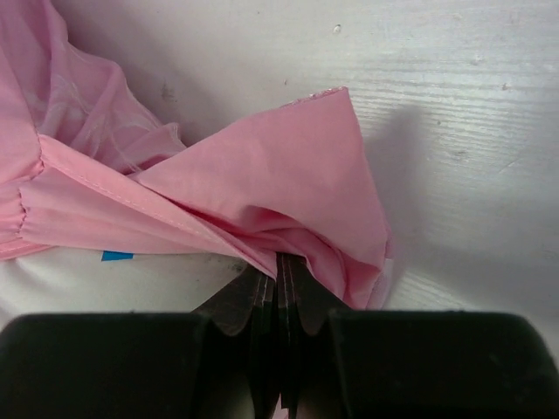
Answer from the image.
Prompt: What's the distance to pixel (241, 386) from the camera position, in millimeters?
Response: 58 mm

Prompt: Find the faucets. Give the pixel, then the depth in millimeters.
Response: This photo doesn't show any faucets.

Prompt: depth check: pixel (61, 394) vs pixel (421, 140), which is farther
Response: pixel (421, 140)

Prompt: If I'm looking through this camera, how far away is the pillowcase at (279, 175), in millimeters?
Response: 129 mm

